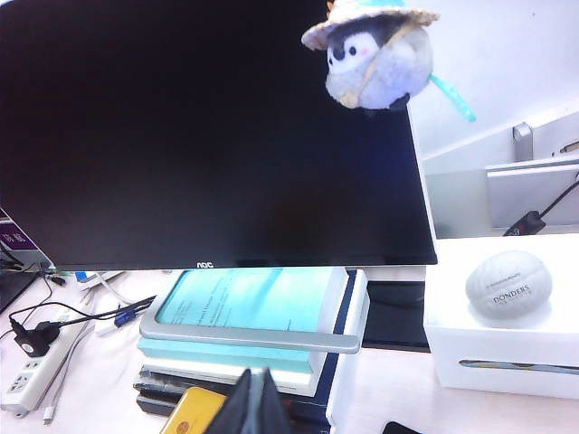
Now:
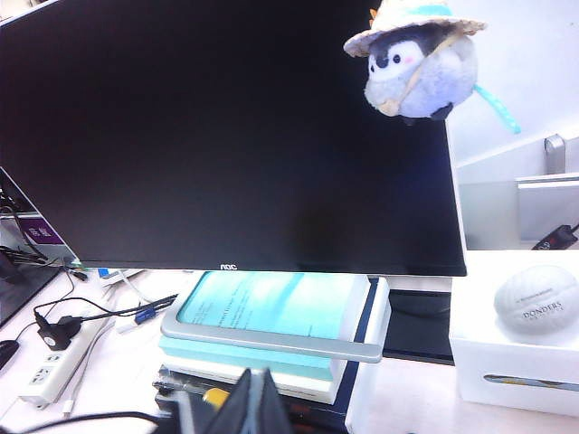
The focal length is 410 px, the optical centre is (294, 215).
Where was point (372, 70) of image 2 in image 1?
[330, 62]
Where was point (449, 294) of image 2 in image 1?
[423, 283]
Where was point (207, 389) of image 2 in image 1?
[188, 388]
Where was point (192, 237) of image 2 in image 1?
[166, 236]
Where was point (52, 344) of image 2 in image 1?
[30, 350]
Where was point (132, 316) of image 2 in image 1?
[112, 319]
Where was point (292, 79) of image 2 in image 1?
[256, 73]
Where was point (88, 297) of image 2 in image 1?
[66, 302]
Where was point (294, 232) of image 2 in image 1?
[268, 228]
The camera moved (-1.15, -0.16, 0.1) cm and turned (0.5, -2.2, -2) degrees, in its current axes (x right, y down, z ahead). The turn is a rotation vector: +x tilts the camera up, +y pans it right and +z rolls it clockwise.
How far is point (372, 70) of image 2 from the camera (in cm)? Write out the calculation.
In image 1: (330, 62)
Lens distortion: small
With the camera's turn undone = (330, 62) rotated by (-0.5, 2.2, 2) degrees = (351, 67)
Shift in x = 351 − 372 = -21 px
Pixels from centre = 351 − 294 = 57 px
Depth = (focal length × move right − pixels from centre × move ahead) ÷ shift = (410 × (-1.15) − 57 × 0.1) ÷ (-21) = (-471.5 − 5.7) ÷ (-21) = -477.2 ÷ (-21) = 22.7 cm
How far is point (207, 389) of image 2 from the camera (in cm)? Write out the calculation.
In image 1: (188, 388)
Lens distortion: small
With the camera's turn undone = (188, 388) rotated by (-0.5, 2.2, 2) degrees = (198, 387)
Shift in x = 198 − 207 = -9 px, too small to triangulate
Depth ≈ 53.8 cm
